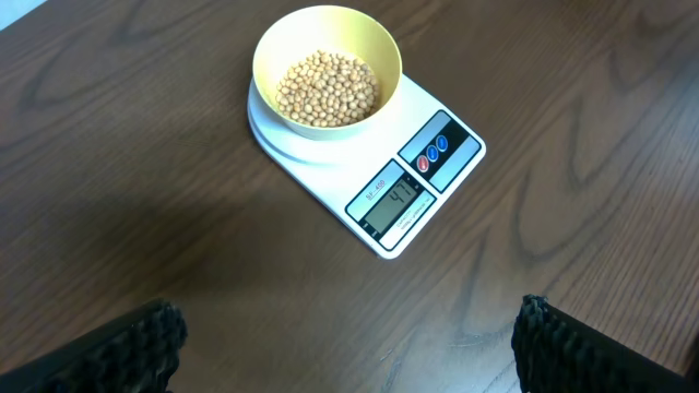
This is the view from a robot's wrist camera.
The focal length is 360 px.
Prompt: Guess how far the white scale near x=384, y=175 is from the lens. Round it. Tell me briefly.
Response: Looks like 0.32 m.

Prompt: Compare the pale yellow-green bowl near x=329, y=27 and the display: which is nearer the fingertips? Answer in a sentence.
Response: The display is nearer.

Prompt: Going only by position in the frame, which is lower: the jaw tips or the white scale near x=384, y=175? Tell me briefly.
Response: The jaw tips are lower in the frame.

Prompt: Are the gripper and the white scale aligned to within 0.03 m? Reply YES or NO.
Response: NO

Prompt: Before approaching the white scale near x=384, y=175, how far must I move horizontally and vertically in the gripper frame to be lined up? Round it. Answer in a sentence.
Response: Go 0.03 m right and 0.05 m down.

